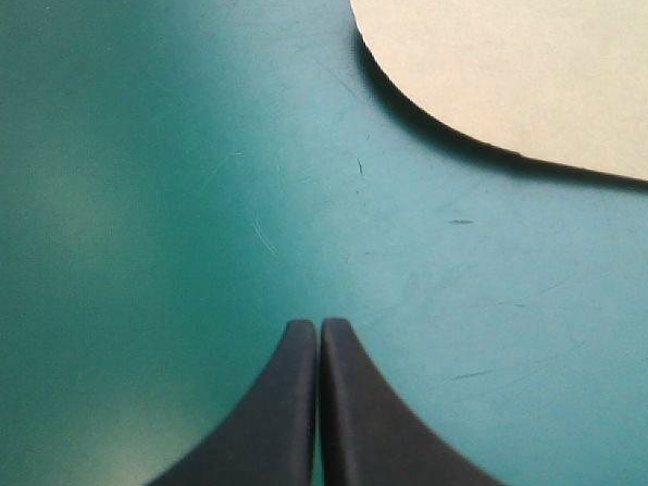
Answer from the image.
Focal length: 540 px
| depth at the point at (x=183, y=263) | 24.2 cm. |
| depth at the point at (x=74, y=263) | 24.7 cm. |
| depth at the point at (x=306, y=140) | 25.5 cm. |
